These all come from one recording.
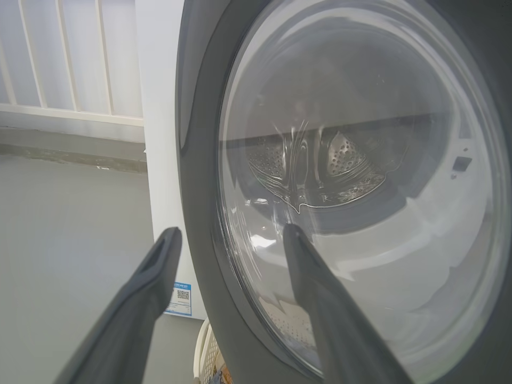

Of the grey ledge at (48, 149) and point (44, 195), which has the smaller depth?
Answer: point (44, 195)
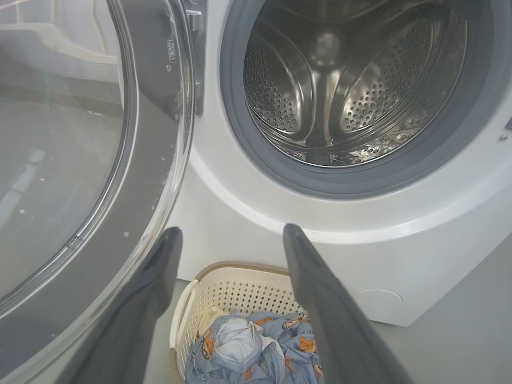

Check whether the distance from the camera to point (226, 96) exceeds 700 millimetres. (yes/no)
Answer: no
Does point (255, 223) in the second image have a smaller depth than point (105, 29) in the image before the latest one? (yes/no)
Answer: yes
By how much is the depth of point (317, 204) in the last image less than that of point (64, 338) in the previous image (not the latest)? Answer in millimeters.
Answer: 116
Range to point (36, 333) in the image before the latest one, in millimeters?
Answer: 530
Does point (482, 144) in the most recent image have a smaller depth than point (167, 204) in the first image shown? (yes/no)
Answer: yes
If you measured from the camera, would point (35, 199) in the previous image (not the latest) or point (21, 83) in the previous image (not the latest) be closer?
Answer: point (35, 199) in the previous image (not the latest)
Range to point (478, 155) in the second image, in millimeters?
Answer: 342
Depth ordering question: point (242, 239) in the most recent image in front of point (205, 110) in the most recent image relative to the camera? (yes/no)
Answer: no
